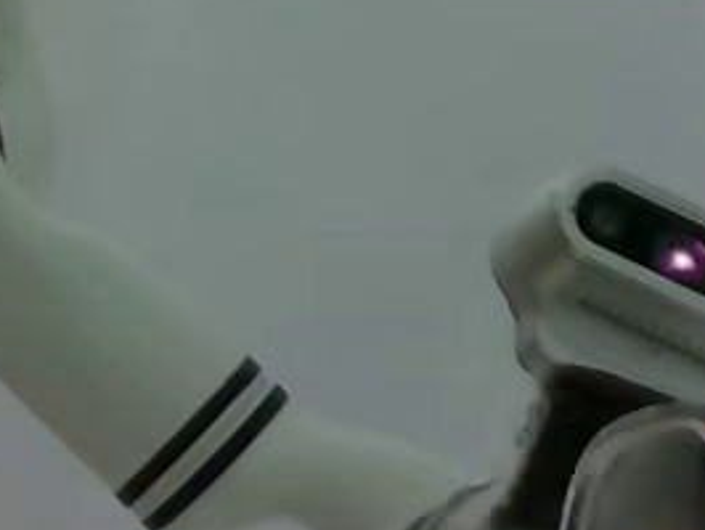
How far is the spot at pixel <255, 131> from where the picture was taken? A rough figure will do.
About 79 cm.

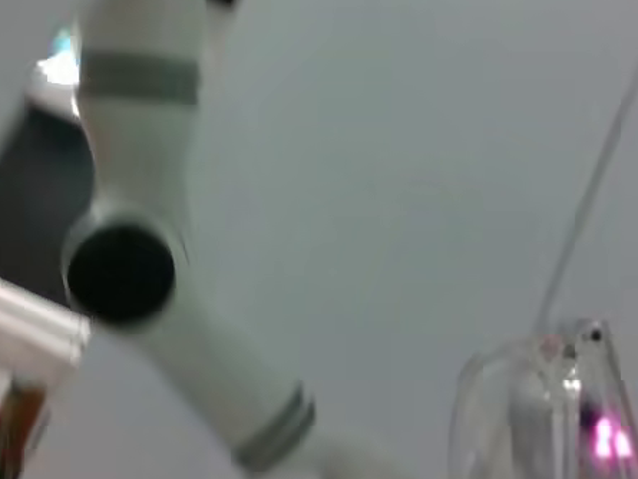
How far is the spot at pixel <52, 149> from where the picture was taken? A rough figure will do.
About 389 cm.

